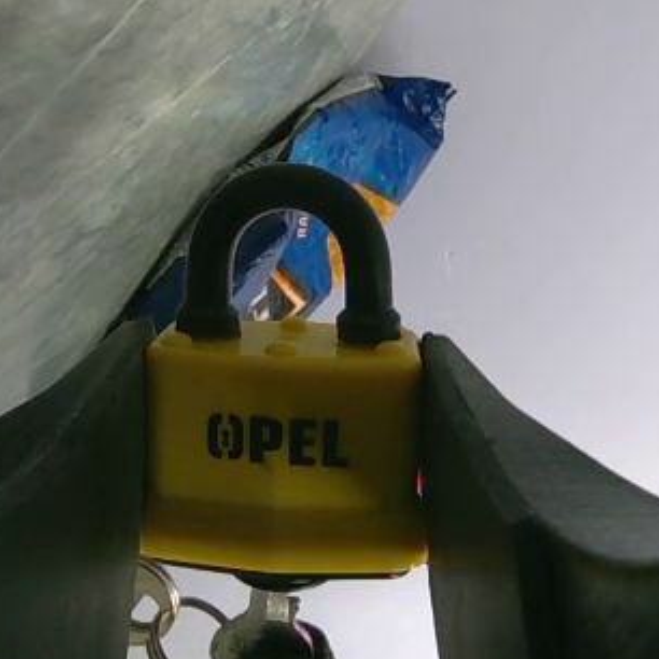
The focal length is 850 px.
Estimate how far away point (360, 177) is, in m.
0.512
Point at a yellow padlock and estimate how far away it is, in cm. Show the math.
Location: (278, 418)
Edges: (284, 164), (284, 576)
Apparent span = 576 - 164 = 412 px
True span ~ 6.4 cm
Depth = focal length * true span / apparent span = 850 * 6.4 / 412 = 13.2 cm
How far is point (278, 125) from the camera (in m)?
0.431
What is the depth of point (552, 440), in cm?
9.3
